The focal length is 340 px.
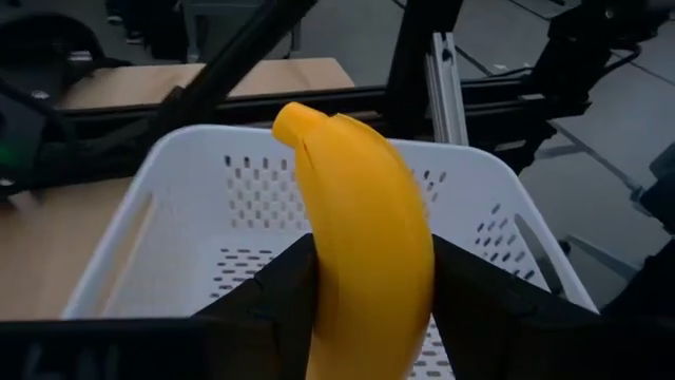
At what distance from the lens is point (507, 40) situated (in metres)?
2.64

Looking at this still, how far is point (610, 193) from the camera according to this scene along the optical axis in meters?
1.59

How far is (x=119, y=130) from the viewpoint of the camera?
0.841 ft

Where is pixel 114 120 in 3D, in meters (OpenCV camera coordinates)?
(-0.180, -0.058, 0.270)

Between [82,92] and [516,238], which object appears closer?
[516,238]

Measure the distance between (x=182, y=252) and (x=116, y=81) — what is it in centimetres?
24.3

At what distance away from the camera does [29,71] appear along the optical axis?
305 millimetres

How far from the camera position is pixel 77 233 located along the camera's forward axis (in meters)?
0.24

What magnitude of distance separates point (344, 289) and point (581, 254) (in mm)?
1563

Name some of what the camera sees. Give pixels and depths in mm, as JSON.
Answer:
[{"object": "banana", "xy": [364, 232], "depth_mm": 84}]

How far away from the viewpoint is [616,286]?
1.24 m

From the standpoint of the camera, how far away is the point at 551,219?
1.42m

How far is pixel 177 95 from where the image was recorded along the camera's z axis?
0.25 m

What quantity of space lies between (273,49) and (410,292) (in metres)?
0.21

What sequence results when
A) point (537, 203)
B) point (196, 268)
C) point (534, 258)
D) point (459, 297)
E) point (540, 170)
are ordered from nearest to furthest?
point (459, 297) < point (534, 258) < point (196, 268) < point (537, 203) < point (540, 170)

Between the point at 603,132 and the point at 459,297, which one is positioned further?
the point at 603,132

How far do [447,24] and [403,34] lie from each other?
0.04 meters

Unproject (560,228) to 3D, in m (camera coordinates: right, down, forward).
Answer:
(0.908, 0.145, 1.394)
